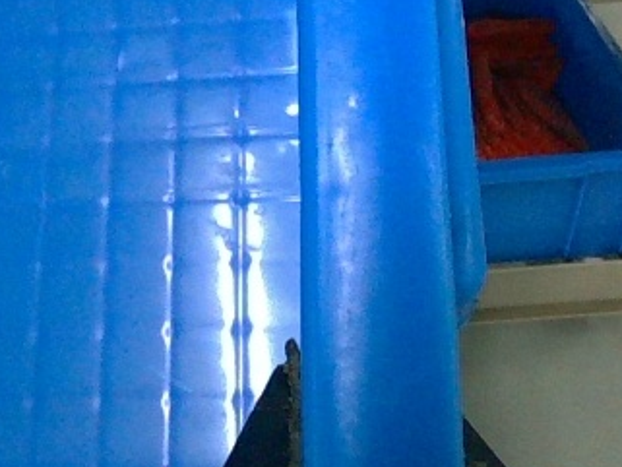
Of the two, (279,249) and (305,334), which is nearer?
(305,334)

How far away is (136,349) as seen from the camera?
0.772 feet

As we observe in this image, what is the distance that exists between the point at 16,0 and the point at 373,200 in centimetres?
22.8

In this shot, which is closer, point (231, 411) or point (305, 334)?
point (305, 334)

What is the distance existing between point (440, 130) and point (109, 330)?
0.575ft

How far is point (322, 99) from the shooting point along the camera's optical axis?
86 millimetres

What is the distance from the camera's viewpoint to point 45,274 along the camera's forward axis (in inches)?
9.56

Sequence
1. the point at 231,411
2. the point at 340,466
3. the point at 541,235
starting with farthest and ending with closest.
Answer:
the point at 541,235, the point at 231,411, the point at 340,466

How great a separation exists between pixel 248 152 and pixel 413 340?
0.577 ft

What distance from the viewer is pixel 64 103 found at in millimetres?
257

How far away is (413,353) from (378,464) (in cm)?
1.1

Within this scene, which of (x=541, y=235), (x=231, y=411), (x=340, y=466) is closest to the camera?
(x=340, y=466)

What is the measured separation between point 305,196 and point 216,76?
180 millimetres

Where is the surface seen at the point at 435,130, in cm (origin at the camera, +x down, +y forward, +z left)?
(-1.1, 8.5, -1.3)

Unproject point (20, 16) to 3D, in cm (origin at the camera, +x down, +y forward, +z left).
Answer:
(-7.6, 26.4, 10.2)

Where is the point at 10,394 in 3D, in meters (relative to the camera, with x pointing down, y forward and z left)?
(0.049, 0.234, 0.092)

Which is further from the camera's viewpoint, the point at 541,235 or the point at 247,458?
the point at 541,235

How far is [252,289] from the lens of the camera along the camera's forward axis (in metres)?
0.234

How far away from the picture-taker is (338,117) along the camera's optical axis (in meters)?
0.085

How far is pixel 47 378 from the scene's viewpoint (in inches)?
9.24

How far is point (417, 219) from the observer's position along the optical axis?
0.270ft

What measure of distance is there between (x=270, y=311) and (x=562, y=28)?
3.038 feet

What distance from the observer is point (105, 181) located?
25.0 cm
